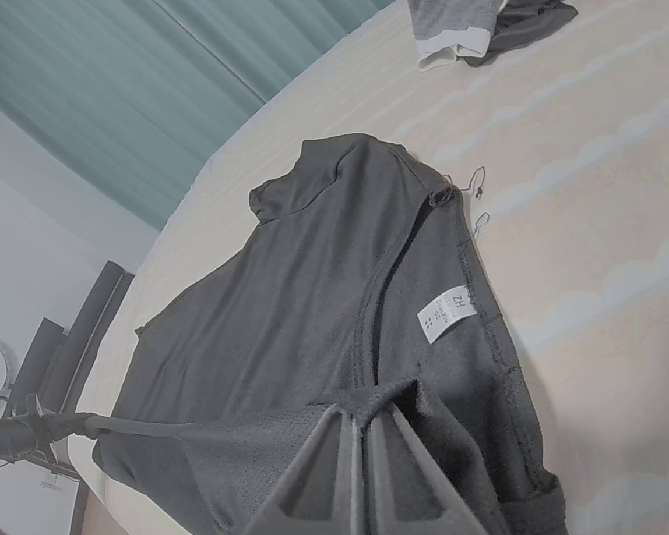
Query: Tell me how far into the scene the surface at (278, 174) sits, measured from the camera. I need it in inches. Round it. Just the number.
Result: 19
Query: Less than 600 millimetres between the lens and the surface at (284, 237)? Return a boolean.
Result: true
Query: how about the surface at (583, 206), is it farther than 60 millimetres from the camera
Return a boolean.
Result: true
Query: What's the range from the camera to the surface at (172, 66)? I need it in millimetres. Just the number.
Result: 1315
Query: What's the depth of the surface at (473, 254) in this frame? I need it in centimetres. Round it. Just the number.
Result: 15
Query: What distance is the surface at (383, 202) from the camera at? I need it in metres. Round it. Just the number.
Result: 0.23
